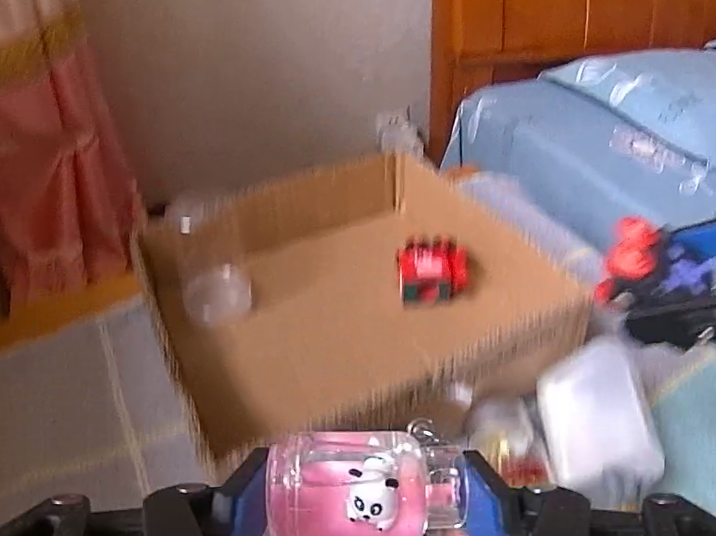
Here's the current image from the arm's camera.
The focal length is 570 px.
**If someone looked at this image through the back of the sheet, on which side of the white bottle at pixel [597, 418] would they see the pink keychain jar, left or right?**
right

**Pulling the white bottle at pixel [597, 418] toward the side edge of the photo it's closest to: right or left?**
right

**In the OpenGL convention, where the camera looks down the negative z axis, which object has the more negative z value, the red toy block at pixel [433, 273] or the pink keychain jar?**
the red toy block

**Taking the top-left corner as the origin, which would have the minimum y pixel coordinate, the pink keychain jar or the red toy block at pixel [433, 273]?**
the red toy block

